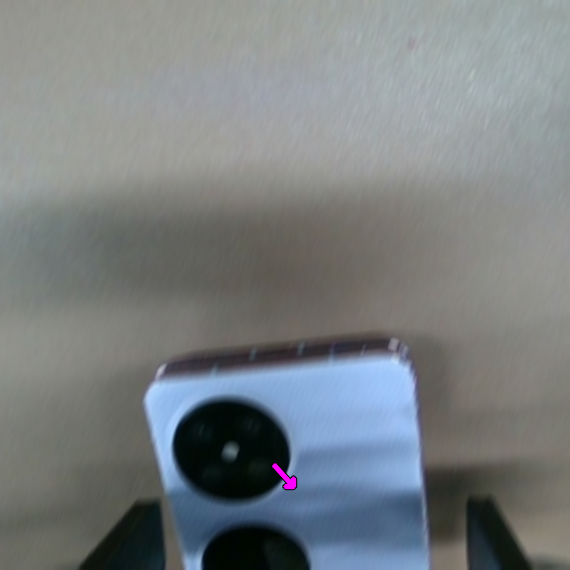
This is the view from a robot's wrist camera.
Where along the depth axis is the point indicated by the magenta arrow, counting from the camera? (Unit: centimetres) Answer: 14.4 cm
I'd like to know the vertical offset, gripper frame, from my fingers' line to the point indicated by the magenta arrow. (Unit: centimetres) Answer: up by 1.6 cm
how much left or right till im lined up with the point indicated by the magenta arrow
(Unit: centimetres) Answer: left by 0.5 cm
